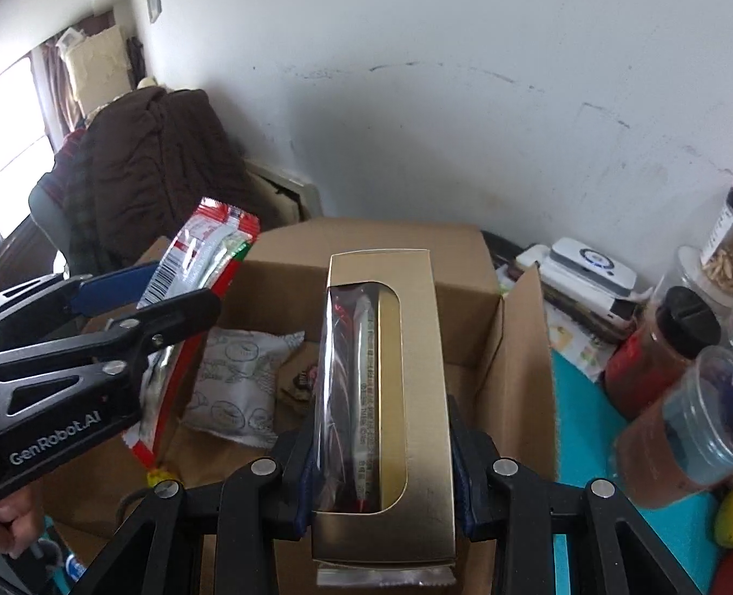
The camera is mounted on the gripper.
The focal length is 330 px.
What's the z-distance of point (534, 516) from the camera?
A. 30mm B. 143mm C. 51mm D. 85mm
C.
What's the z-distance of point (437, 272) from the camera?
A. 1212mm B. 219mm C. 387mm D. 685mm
B.
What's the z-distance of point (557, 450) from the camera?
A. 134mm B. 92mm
B.
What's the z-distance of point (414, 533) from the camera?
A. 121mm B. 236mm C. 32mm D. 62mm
D.
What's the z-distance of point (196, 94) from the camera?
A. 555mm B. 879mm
A.
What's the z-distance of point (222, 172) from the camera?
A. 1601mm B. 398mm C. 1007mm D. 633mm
D.
